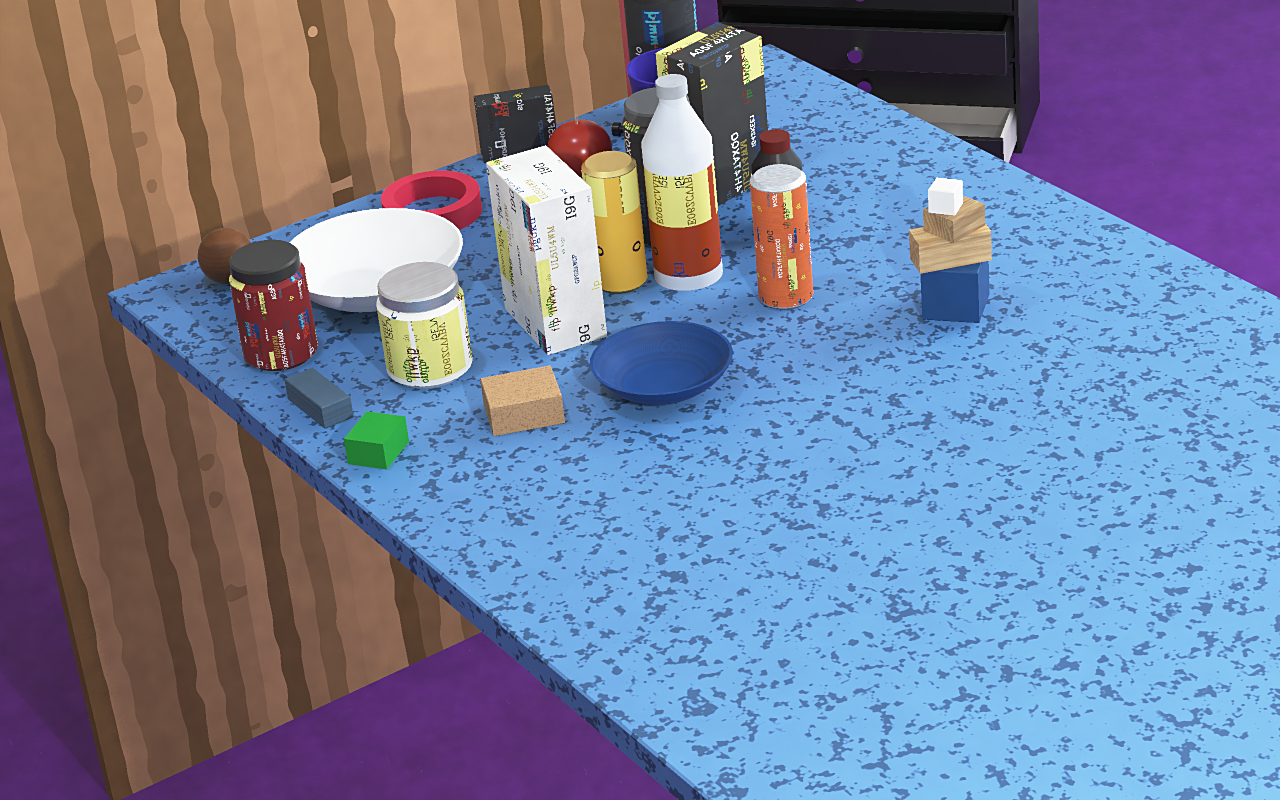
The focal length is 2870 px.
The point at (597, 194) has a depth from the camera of 276 centimetres.
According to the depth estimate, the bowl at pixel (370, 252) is 291 centimetres from the camera.
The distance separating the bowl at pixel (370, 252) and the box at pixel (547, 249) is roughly 31 centimetres.
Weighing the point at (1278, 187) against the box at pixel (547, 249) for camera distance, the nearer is the box at pixel (547, 249).
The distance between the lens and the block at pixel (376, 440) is 257 centimetres.
